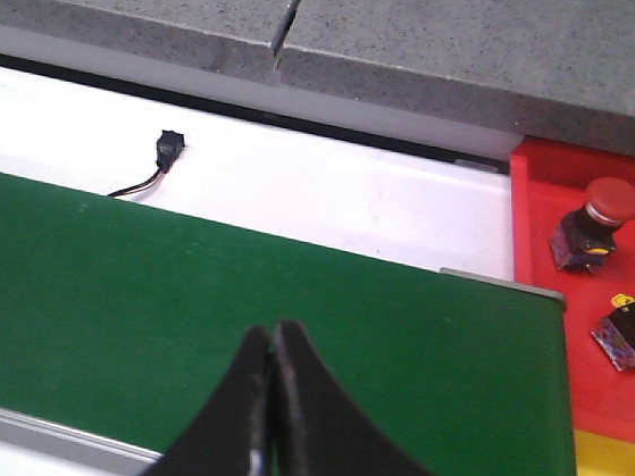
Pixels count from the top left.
How far apart are the fingertips and the red tray at (552, 172)? -> Around 44.9 centimeters
How far would the fingers have to move in a straight line to touch the red button at (610, 194)? -> Around 36.5 centimeters
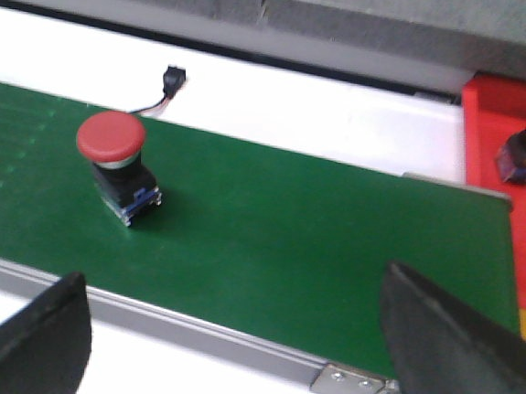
How far apart are the fingertips and the green conveyor belt at (268, 243)? -> Around 18.6 centimeters
How far would the fingers have to move in a straight line to touch the red button at (112, 134)? -> Around 17.0 centimeters
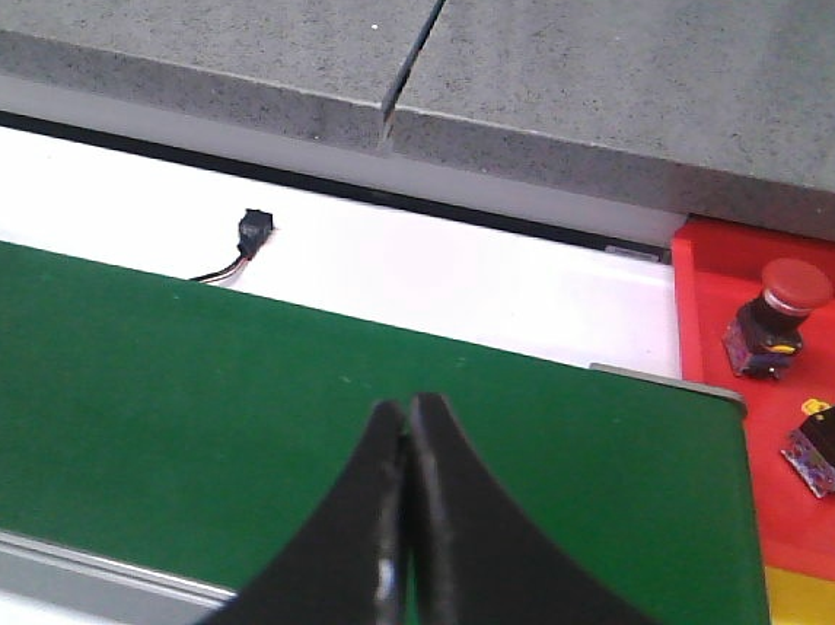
How far apart are the fingertips and the red tray at (812, 536)? -> Around 36.2 centimeters
How far would the fingers have to move in a straight line to touch the red button at (790, 278)? -> Around 37.2 centimeters
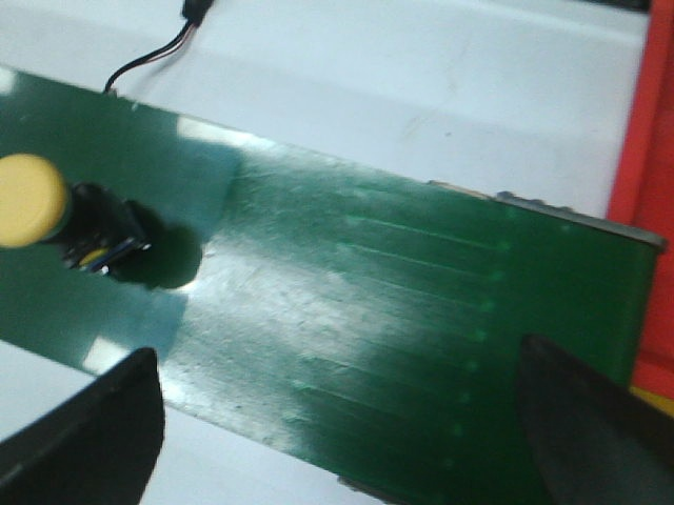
How far apart are the fingertips and the yellow button at (34, 189)? -> Around 15.0 centimeters
